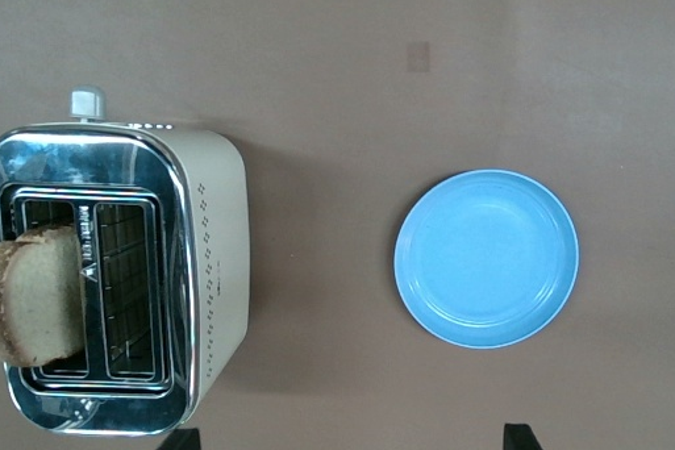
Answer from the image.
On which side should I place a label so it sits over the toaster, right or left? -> left
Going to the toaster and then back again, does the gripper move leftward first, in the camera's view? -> yes
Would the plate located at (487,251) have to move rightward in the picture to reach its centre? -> no
